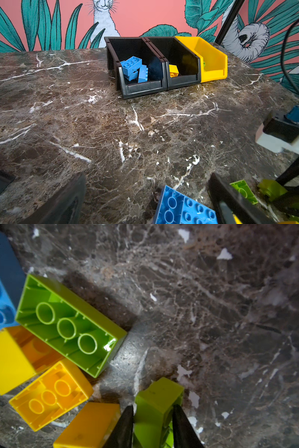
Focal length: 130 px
Q1. For this image, determine the depth of the point at column 127, row 268. [mm] Leave out the unit.
A1. 89

Q2. Do you think the point at column 37, row 437 or the point at column 182, row 245 is closer to the camera?
A2. point at column 182, row 245

Q3. depth of the small lime green lego located at column 159, row 392
[mm] Leave out the unit.
A3. 83

Q4. Not the pixel distance, the real one: how far is the point at column 127, row 268 from the small lime green lego located at column 159, row 392, in mm? Leave out the unit.
A4. 83

Q5. 200 millimeters: is the point at column 69, row 340 farther than that from the camera? True or false?
A5. false

